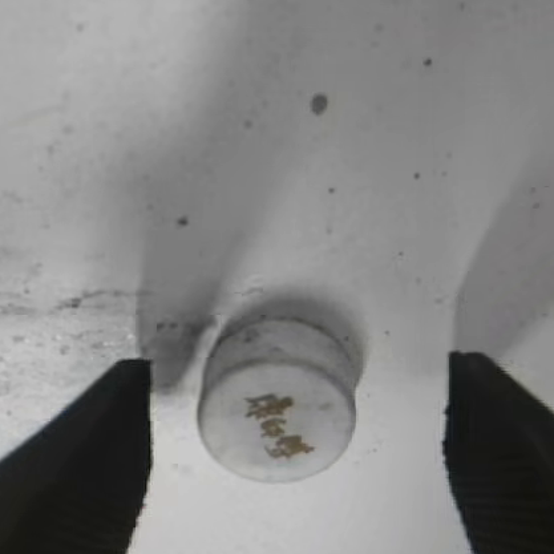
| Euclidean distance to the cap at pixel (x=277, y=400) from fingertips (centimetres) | 1.0 |
